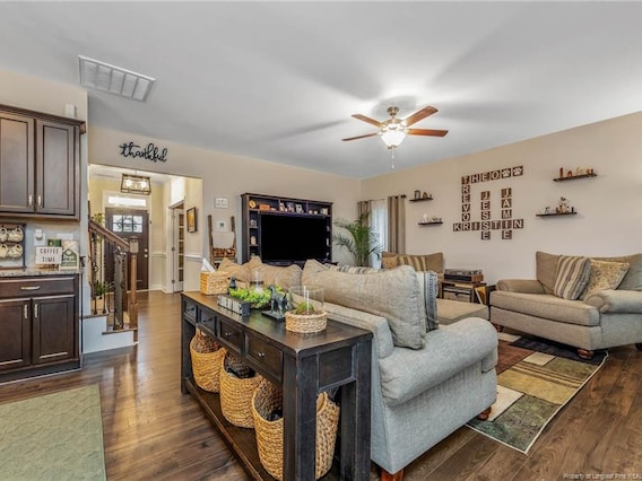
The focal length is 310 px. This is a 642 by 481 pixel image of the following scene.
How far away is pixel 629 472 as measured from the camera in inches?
58.5

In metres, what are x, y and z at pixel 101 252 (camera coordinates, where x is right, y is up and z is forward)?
(-2.84, -0.15, 4.02)

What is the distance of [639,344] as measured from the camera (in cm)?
317

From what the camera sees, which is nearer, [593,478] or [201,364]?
[593,478]

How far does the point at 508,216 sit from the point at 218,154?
461cm

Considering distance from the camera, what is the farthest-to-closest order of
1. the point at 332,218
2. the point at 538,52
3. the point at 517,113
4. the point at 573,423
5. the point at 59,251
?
the point at 332,218 → the point at 517,113 → the point at 59,251 → the point at 538,52 → the point at 573,423

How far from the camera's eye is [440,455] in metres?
1.61

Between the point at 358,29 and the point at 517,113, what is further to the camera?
the point at 517,113

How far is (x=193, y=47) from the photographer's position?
2.39 meters

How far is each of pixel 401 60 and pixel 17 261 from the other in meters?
3.84

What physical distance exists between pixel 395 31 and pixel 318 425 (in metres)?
2.51

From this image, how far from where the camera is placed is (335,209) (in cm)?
665

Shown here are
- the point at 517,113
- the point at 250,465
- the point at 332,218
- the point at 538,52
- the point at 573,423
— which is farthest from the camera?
the point at 332,218

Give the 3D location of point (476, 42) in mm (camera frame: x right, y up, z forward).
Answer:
(1162, 1481, 2302)

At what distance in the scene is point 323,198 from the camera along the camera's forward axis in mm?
6449

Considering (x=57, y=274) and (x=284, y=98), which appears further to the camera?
(x=284, y=98)

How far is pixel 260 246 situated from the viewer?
17.4ft

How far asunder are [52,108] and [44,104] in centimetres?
6

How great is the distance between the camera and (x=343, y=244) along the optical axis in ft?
21.7

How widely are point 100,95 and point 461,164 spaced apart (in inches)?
199

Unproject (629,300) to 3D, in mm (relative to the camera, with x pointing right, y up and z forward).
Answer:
(2967, -583, 2955)

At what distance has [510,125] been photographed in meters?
3.91

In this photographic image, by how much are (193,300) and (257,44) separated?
6.39 feet
